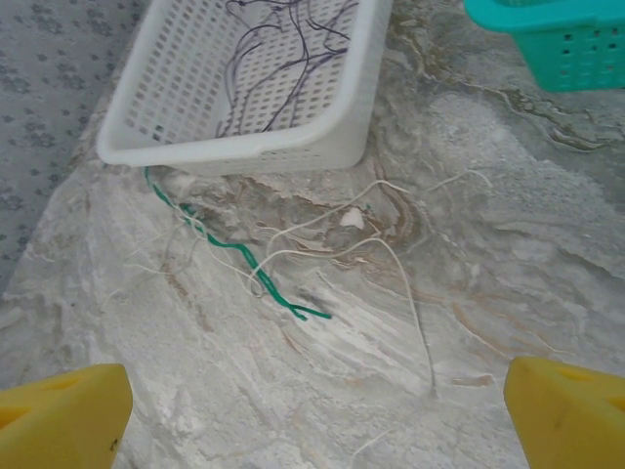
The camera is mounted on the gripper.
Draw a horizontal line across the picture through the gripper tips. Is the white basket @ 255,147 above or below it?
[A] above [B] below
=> A
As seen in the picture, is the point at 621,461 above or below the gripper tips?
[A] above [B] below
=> B
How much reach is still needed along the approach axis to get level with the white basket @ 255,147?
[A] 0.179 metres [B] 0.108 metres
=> A
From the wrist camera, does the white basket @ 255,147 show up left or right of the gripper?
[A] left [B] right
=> A
